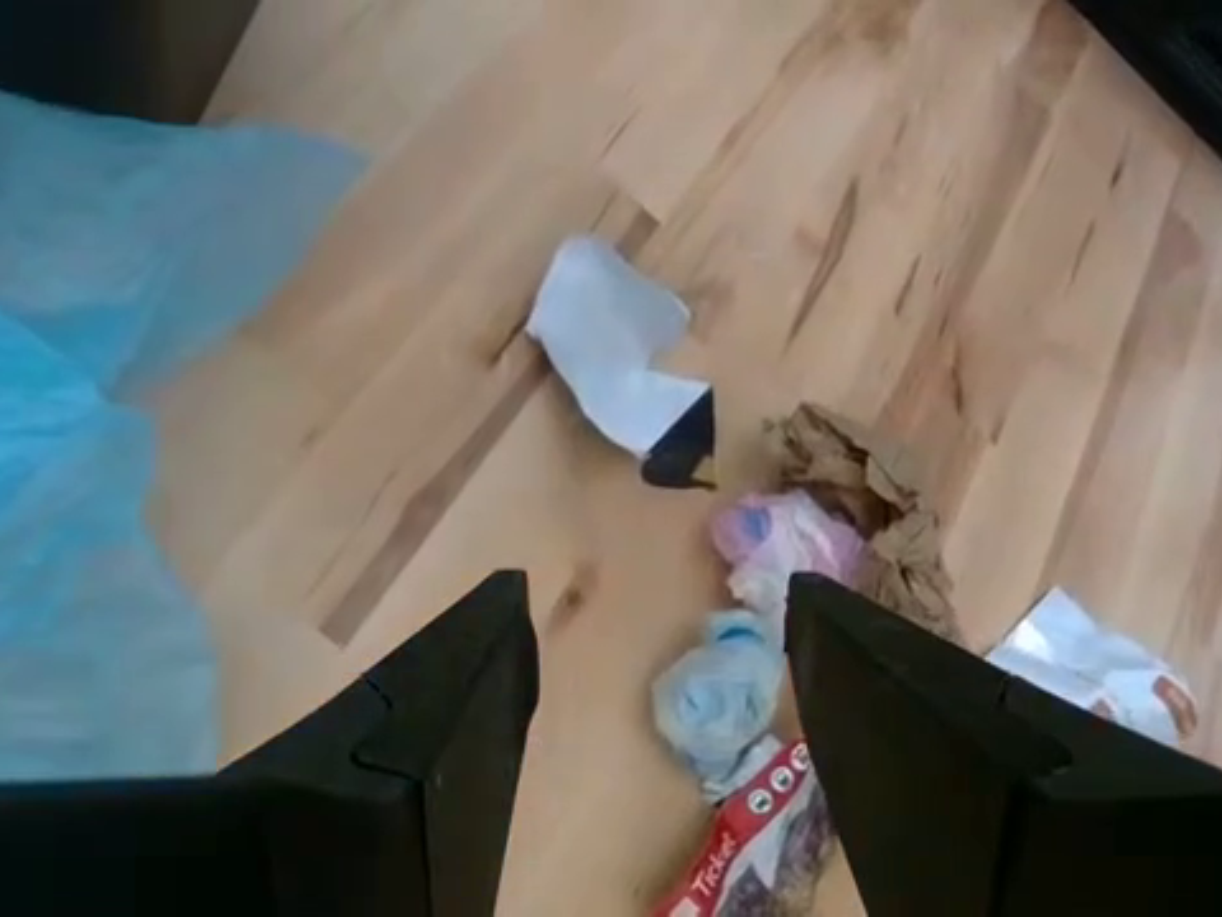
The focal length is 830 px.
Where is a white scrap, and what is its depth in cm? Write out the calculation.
Location: (622, 357)
Edge pixels: (546, 271), (686, 412)
Span in the image = √((686 - 546)² + (412 - 271)²) = 199 px
Actual span ≈ 6.8 cm
Distance = focal length · actual span / span in the image = 830 · 6.8 / 199 = 28.4 cm
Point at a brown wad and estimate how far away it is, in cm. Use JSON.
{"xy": [864, 485], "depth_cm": 29.9}
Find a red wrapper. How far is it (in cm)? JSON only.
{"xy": [749, 829], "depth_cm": 26.4}
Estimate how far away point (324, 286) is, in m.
0.264
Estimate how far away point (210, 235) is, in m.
0.194
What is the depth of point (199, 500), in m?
0.235
